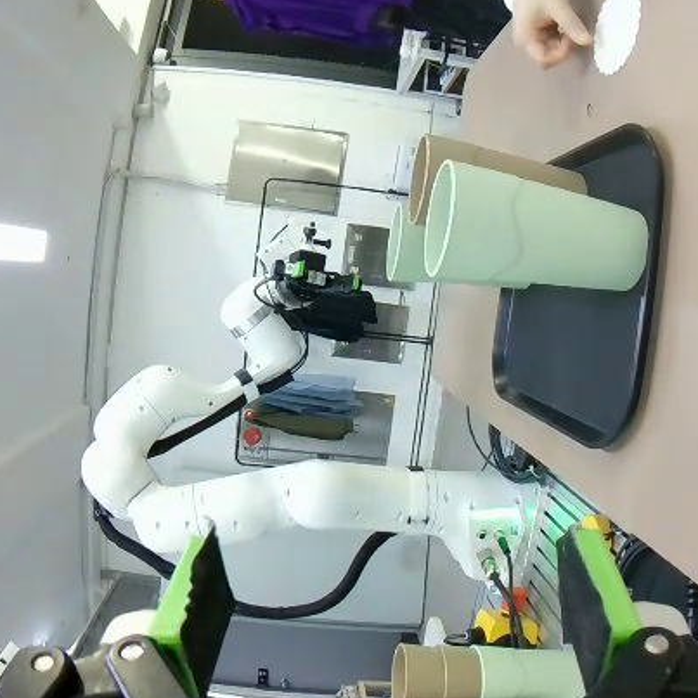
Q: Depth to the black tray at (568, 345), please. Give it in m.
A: about 0.570 metres
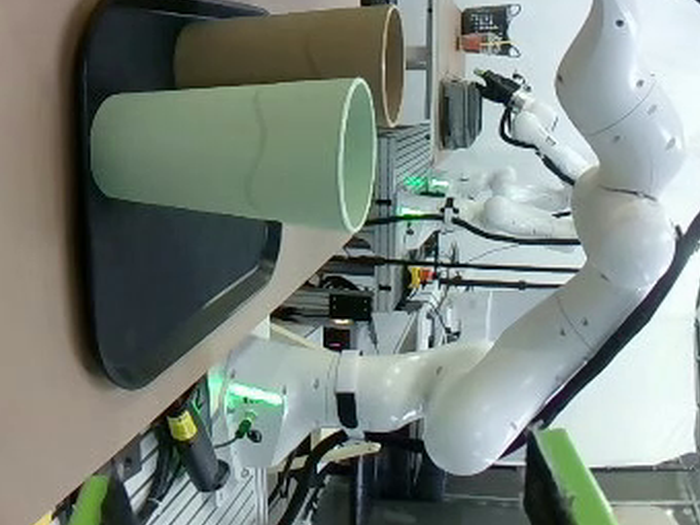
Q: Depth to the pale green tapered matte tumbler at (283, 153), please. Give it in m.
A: about 0.370 metres
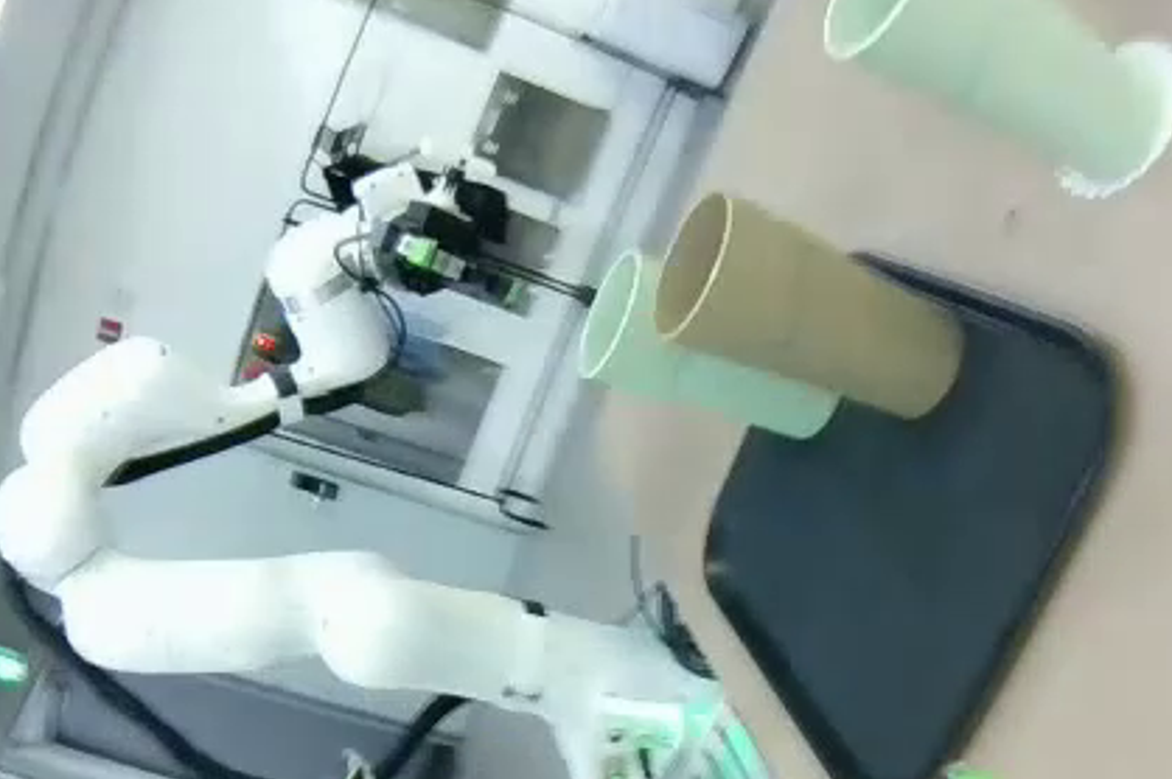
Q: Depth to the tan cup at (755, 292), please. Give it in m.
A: about 0.486 metres
